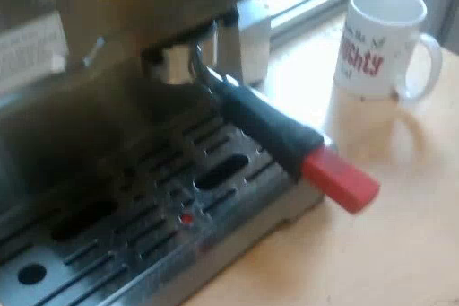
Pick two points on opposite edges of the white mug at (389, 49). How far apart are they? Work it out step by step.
True size ≈ 10.6 cm
Opposite edges: (340, 49), (440, 49)
Apparent size = 440 − 340 = 100 px
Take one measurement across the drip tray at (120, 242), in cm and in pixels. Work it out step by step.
True size ≈ 13.1 cm
Opposite edges: (92, 168), (192, 293)
Apparent size = √((192 − 92)² + (293 − 168)²) = 160 px
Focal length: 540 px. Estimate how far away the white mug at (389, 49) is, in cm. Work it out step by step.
Distance = focal length × true size / apparent size = 540 × 10.6 / 100 = 57.2 cm
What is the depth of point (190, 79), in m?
0.37
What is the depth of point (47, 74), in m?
0.23
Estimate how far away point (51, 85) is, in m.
0.23
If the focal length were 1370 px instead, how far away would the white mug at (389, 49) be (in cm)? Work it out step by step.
Distance = focal length × true size / apparent size = 1370 × 10.6 / 100 = 145.2 cm
